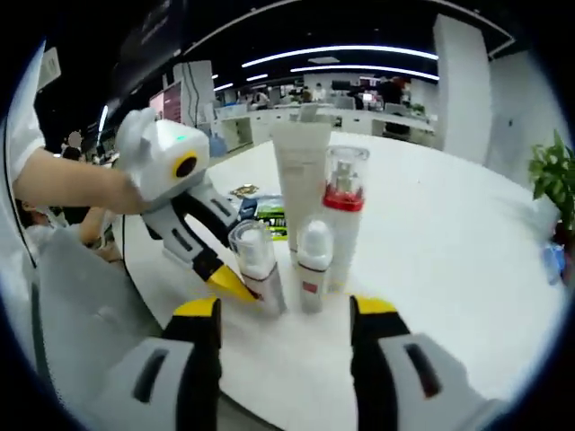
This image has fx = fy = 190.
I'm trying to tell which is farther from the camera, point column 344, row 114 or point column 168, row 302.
Point column 344, row 114.
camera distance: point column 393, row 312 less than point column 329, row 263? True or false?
True.
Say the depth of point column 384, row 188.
0.419 m.
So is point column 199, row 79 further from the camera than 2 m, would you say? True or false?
True.
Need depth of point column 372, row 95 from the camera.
3.539 m.
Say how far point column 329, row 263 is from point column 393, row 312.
0.081 m.
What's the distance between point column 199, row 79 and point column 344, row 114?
3.765 m.
